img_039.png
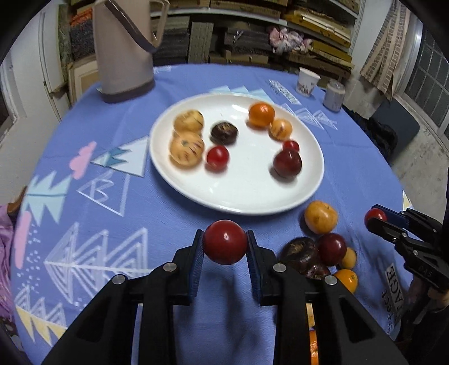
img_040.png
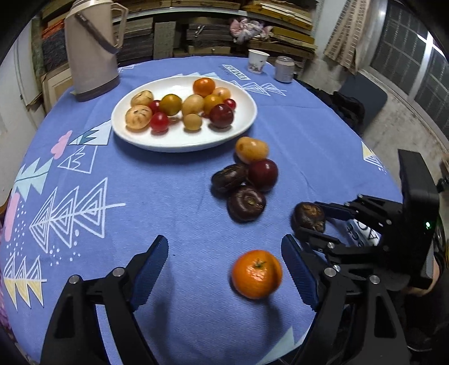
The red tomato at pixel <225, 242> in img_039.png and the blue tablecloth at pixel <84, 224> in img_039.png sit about 193 mm from each other.
